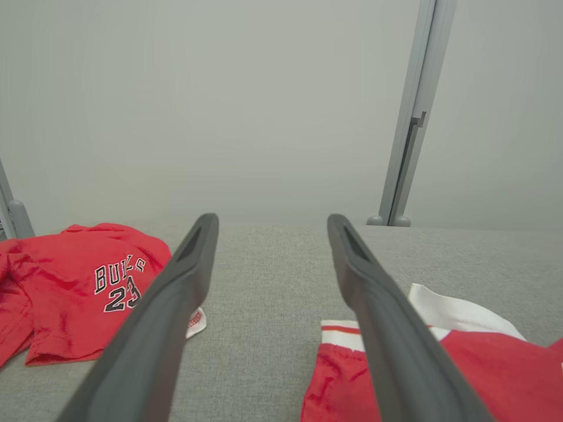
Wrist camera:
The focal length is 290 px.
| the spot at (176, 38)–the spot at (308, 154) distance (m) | 0.37 |
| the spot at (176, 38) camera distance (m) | 0.57 |
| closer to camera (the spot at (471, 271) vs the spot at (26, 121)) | spot at (471, 271) |
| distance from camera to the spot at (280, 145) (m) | 0.66 |
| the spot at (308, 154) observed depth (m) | 0.67 |
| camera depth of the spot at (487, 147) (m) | 0.65 |
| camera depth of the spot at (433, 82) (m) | 0.59 |
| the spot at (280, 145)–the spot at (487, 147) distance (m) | 0.48 |
